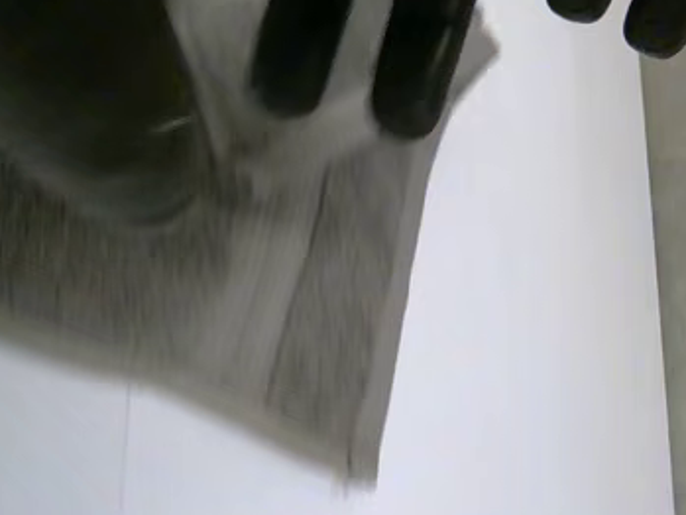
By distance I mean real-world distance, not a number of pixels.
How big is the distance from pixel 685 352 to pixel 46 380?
0.58m

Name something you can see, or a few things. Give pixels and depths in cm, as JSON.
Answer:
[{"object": "towel", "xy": [305, 325], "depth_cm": 28.8}]

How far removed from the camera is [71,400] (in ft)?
0.71

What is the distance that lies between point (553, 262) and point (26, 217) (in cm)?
35.1

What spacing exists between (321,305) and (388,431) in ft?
0.22

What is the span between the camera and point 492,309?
16.05 inches

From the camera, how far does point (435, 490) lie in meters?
0.35

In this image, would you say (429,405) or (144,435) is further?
(429,405)

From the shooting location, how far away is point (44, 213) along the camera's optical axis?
0.694 ft

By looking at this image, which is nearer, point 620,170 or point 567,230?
point 567,230

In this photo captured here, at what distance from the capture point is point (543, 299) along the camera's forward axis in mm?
466

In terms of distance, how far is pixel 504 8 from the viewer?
18.34 inches

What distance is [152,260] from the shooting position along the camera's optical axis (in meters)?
0.24

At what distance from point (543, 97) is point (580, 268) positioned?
118 millimetres

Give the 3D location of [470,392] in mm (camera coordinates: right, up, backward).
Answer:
(63, -66, -382)

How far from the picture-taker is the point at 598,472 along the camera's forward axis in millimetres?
509

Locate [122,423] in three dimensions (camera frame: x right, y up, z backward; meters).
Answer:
(-0.063, -0.048, -0.227)

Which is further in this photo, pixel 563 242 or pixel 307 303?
pixel 563 242
